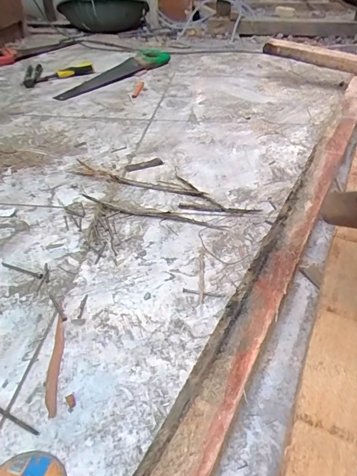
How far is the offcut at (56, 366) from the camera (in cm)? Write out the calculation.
Edges: (60, 315), (48, 417)
Physical span ≈ 10.9 cm
Span in pixels = √((60 - 48)² + (417 - 315)²) = 103 px
Focal length ≈ 370 px
Distance from the camera = focal length · physical span / span in pixels = 370 · 10.9 / 103 = 39.2 cm
